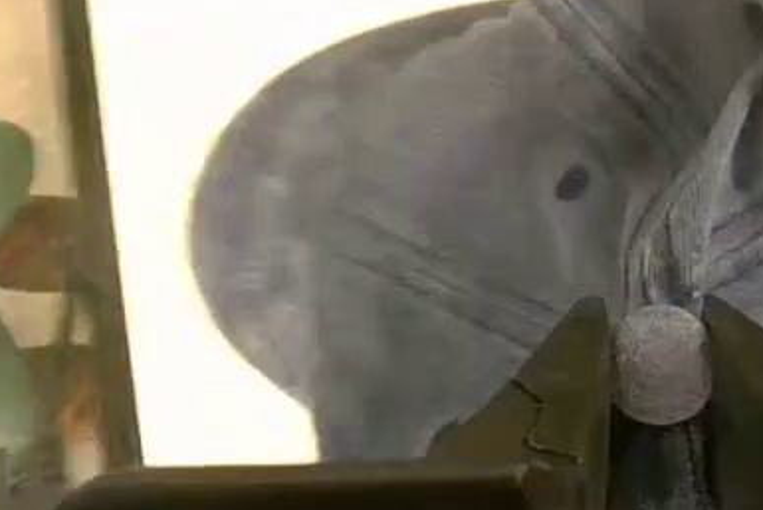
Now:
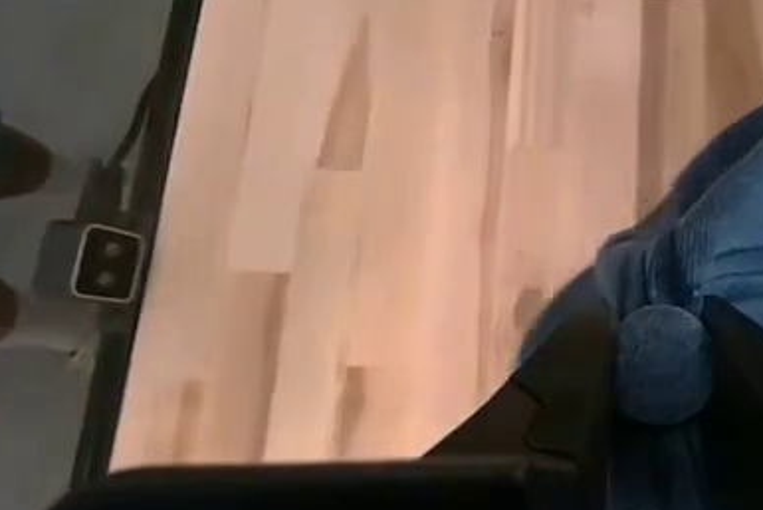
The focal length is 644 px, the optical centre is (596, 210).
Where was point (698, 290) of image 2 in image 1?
on the gripper
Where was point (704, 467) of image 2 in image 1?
on the gripper
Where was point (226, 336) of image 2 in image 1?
out of view
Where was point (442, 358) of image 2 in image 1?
out of view
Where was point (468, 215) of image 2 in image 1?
hidden
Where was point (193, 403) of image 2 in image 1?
out of view
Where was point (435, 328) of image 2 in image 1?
out of view
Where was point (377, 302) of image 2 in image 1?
out of view
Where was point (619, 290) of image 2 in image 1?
on the gripper
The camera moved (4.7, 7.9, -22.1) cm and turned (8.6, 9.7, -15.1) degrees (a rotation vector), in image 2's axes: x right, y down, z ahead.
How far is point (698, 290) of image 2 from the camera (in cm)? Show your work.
Match in image 1: it moves with the camera, so can't triangulate
Estimated depth ≈ 11.1 cm
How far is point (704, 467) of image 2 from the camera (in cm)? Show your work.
Match in image 1: it moves with the camera, so can't triangulate
Estimated depth ≈ 9.0 cm
